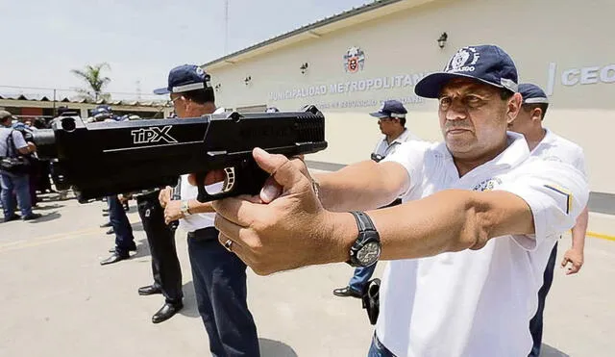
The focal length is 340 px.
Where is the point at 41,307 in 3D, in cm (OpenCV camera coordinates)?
(-256, 124, 325)

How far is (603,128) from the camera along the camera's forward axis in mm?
5234

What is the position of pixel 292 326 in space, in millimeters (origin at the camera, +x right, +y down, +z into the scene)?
(-127, 1257, 2871)

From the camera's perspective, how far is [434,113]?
24.3ft

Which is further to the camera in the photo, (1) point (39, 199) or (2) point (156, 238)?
(1) point (39, 199)

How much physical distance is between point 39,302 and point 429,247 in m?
4.00

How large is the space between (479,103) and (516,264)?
57 cm

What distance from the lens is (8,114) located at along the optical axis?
6.41m

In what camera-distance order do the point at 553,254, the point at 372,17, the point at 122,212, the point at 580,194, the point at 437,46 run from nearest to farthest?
1. the point at 580,194
2. the point at 553,254
3. the point at 122,212
4. the point at 437,46
5. the point at 372,17

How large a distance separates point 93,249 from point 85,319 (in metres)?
2.05

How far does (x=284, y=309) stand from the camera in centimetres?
315

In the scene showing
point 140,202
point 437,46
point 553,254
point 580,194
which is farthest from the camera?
point 437,46

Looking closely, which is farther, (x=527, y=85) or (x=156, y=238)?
(x=156, y=238)

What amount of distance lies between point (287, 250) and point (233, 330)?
144 centimetres

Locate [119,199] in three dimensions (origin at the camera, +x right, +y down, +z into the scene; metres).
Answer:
(-2.19, 0.25, 3.93)

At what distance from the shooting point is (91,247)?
4.86 m

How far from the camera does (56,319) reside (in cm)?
304

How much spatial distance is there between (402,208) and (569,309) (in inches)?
126

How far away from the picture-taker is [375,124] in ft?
29.2

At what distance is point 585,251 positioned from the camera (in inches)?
169

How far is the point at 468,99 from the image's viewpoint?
1245 mm

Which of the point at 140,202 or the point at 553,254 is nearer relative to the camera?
the point at 553,254

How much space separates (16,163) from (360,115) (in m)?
7.57
